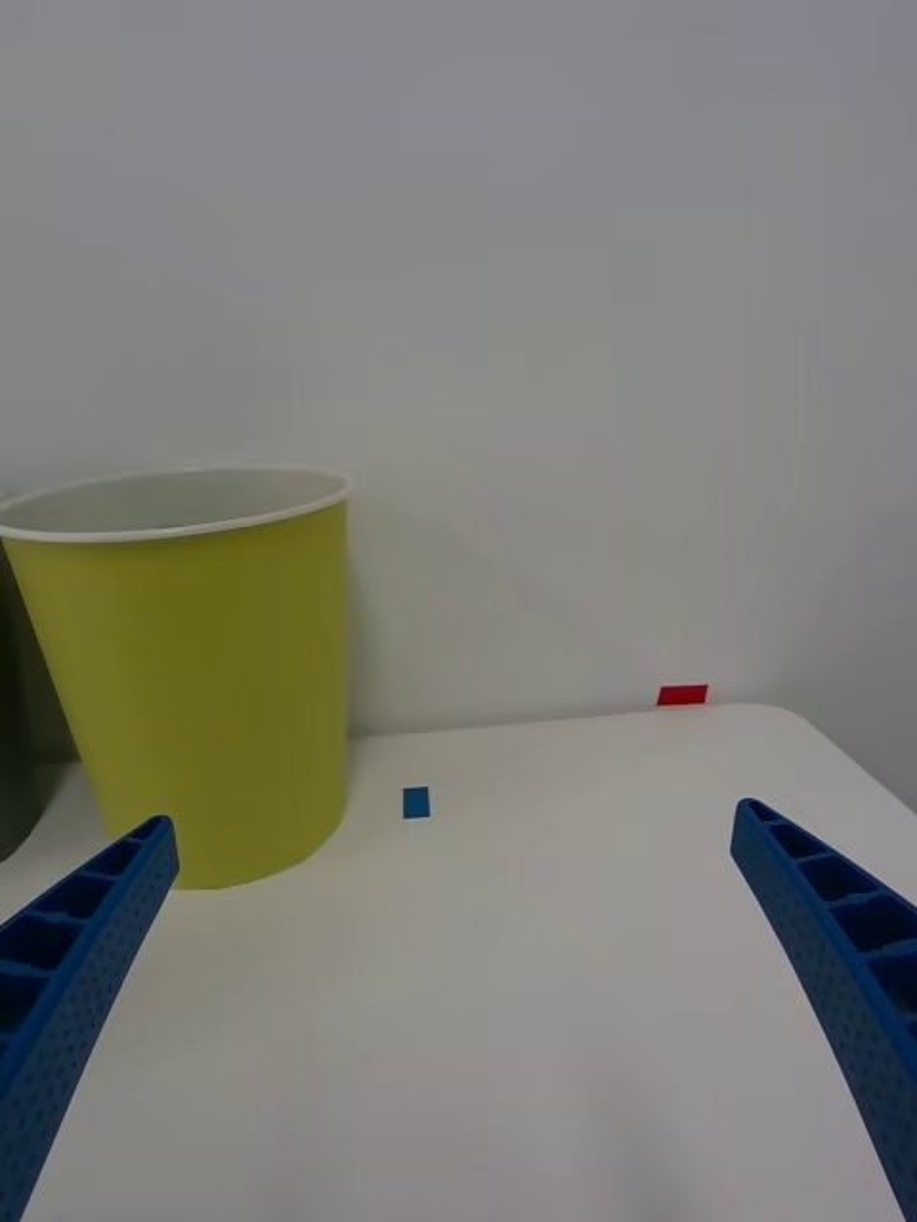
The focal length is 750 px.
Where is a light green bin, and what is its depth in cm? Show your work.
Location: (201, 669)
Opposite edges: (52, 678), (346, 678)
Size in pixels = 346 - 52 = 294 px
Real size ~ 17.0 cm
Depth = focal length * real size / size in pixels = 750 * 17.0 / 294 = 43.4 cm
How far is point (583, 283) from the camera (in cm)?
52.4
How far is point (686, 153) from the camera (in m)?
0.498
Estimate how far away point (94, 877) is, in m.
0.125
